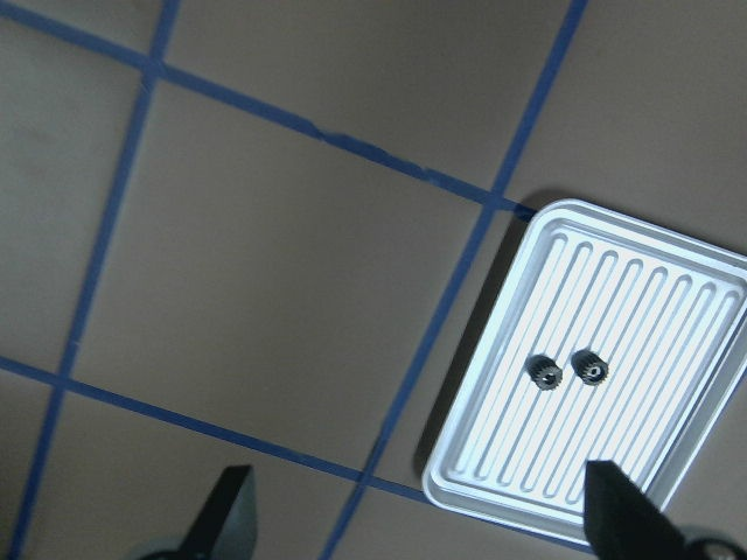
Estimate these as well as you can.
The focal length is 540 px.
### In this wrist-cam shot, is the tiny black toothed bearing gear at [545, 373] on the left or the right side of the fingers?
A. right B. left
A

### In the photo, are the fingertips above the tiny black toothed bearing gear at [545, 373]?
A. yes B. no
B

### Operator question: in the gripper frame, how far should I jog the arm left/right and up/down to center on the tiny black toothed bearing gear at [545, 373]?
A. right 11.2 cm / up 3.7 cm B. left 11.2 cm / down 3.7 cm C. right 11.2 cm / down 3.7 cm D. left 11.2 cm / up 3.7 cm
C

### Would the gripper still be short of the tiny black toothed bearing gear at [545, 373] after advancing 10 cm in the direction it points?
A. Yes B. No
A

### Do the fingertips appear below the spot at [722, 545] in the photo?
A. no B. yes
A

